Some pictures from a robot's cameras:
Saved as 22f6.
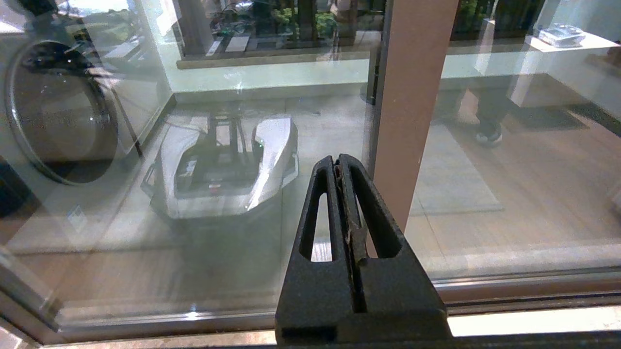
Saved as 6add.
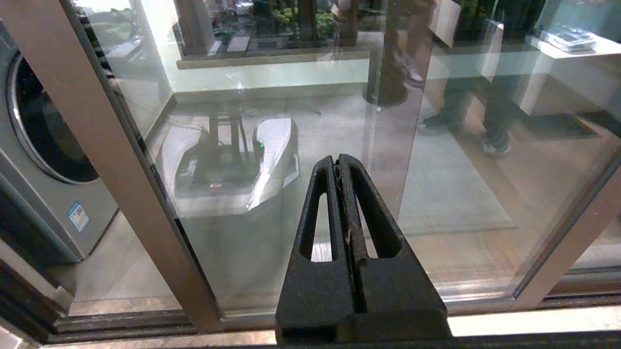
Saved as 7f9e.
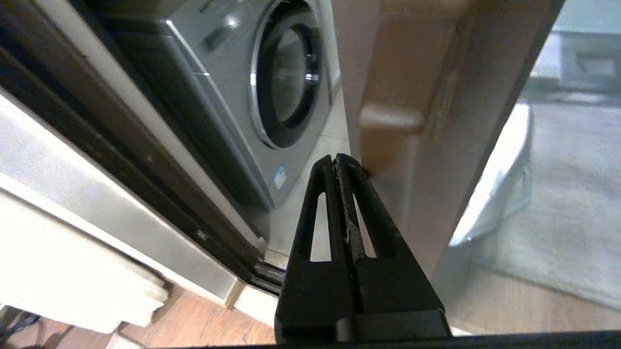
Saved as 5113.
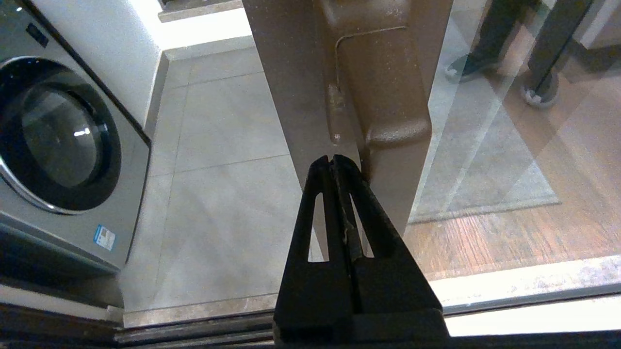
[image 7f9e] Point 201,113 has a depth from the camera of 31.8 inches.
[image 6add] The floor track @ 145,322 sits 41.9 inches from the camera.
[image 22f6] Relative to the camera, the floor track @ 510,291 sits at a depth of 49.1 inches.
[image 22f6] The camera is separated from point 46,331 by 40.6 inches.
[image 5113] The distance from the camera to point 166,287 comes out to 45.4 inches.
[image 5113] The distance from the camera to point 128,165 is 50.9 inches.
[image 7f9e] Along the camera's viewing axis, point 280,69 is 39.9 inches out.
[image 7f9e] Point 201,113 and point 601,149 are 52.4 inches apart.
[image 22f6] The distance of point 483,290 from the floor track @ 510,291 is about 5.2 inches.
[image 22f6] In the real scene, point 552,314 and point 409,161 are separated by 48.7 inches, point to point.
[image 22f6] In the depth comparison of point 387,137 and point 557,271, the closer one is point 387,137.
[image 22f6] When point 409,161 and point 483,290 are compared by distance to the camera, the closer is point 409,161.
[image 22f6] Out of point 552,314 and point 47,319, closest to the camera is point 47,319.
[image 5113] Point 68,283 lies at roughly 42.6 inches from the camera.
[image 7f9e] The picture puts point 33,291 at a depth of 34.5 inches.
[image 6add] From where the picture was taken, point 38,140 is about 36.2 inches away.
